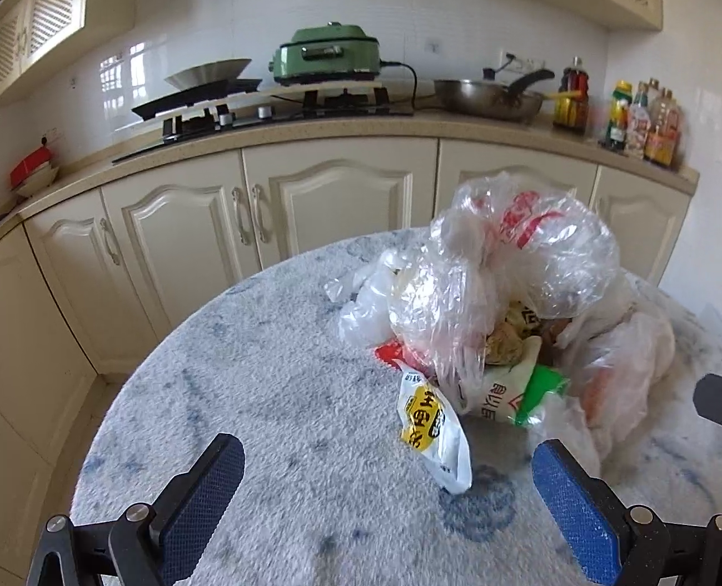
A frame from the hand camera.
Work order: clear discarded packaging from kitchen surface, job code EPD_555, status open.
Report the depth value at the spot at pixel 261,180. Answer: 0.705 meters
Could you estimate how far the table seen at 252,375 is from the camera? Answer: 0.222 meters
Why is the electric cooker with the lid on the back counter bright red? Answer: It isn't red; the lidded cooker on the counter is green.
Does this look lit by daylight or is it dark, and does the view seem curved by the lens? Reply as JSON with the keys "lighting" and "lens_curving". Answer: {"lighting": "daylight", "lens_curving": true}
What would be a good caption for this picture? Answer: A gripper reaches toward a heap of plastic bags and wrappers in a kitchen with cream cabinets.
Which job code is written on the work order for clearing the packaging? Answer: The job code is EPD_555.
